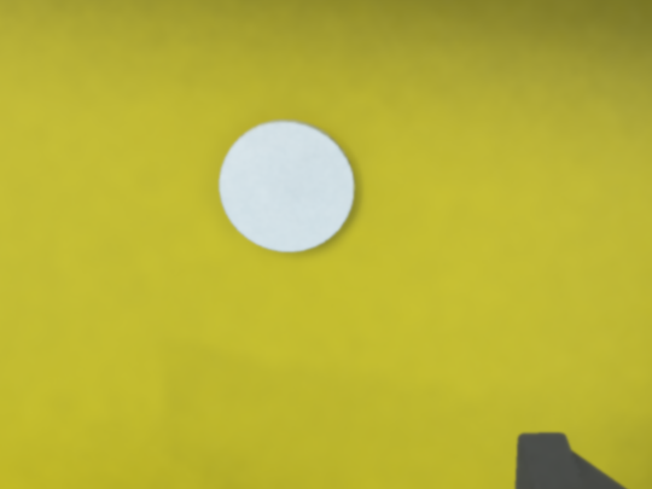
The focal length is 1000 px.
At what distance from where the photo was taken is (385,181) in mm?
150

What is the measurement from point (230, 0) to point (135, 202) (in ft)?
0.110

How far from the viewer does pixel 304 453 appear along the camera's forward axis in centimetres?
16.6

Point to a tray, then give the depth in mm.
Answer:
(463, 294), 155 mm

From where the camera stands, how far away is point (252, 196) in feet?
0.492

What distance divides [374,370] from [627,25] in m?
0.065

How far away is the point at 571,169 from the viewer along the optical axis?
14.8 cm

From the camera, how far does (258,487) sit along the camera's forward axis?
0.168m

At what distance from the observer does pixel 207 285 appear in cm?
15.7

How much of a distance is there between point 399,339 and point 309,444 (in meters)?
0.024

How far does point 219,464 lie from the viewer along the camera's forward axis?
6.58 inches

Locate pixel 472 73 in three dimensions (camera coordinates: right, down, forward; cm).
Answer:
(2.1, -2.5, 14.4)

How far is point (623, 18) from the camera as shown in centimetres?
14.1

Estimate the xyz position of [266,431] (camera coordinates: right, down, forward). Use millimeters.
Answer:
(-10, 31, 165)

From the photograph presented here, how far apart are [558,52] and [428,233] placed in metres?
0.033

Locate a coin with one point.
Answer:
(286, 185)
